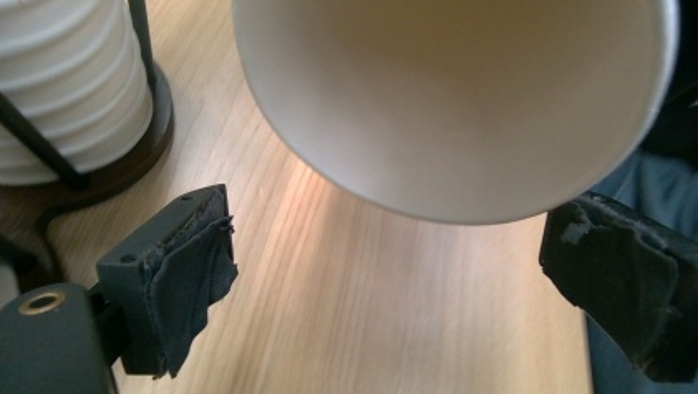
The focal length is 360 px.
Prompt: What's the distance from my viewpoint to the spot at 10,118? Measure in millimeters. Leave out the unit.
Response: 111

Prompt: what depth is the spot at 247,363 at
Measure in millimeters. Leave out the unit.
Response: 157

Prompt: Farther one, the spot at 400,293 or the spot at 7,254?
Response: spot at 400,293

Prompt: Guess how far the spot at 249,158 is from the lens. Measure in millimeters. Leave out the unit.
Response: 199

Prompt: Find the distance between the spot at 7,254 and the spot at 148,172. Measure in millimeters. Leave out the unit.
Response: 64

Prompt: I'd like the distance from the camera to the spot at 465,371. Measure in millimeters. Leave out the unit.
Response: 184

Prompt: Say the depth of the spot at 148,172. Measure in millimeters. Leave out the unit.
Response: 179

